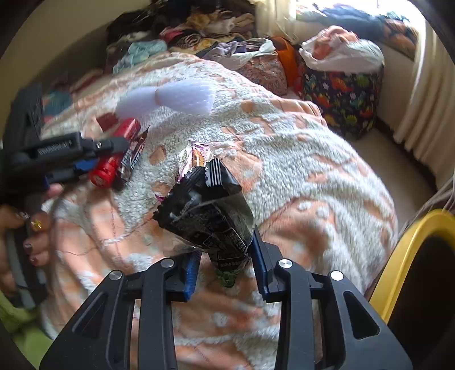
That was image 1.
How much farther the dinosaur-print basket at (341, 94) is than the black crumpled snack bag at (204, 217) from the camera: 0.557 metres.
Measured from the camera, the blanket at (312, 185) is 0.129 metres away.
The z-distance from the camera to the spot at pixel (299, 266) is 0.073 metres.
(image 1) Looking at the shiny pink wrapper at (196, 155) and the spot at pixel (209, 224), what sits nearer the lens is the spot at pixel (209, 224).
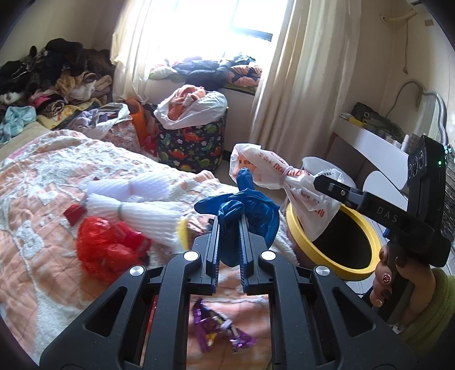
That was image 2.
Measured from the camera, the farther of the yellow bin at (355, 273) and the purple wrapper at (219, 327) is the yellow bin.
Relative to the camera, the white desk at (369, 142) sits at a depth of 0.694 metres.
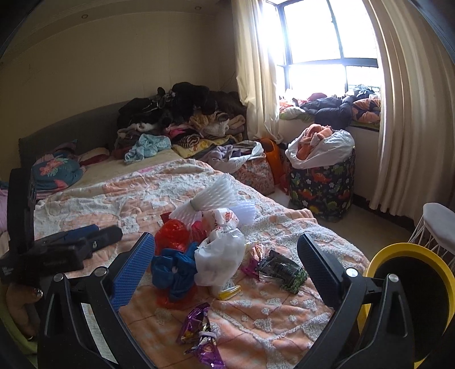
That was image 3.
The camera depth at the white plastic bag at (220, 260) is 0.158 metres.
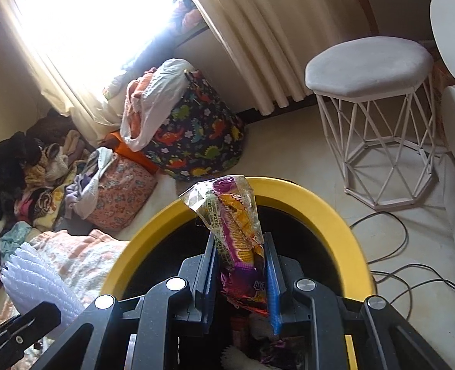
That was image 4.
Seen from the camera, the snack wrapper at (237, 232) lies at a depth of 0.112 metres.
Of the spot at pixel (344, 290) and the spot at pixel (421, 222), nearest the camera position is the spot at pixel (344, 290).
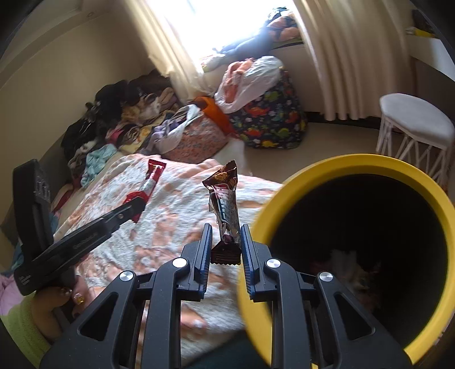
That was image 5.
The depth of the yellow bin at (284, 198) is 0.199 metres.
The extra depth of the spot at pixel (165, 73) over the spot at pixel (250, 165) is 0.252 metres.
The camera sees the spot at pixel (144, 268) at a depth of 0.223 metres.
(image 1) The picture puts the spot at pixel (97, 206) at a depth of 0.146 metres.
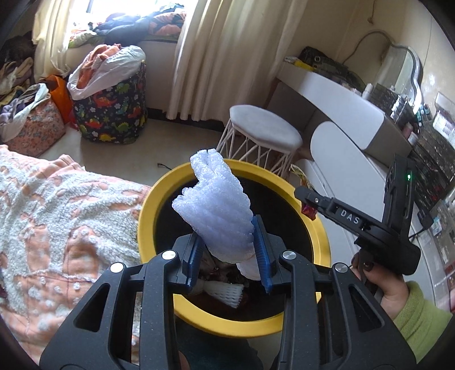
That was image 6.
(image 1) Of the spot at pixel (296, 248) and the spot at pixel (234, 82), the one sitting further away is the spot at pixel (234, 82).
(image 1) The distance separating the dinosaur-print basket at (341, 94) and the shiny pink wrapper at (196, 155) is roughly 0.889 metres.
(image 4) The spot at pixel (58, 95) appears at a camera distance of 1.452 metres.
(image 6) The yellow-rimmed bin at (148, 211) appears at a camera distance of 0.183 metres.
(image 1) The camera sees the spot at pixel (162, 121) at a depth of 0.205 metres.
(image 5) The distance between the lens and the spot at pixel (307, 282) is 0.072 metres.
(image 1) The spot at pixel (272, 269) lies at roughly 0.076 metres from the camera.
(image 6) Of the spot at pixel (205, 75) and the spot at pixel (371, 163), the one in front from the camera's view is the spot at pixel (371, 163).
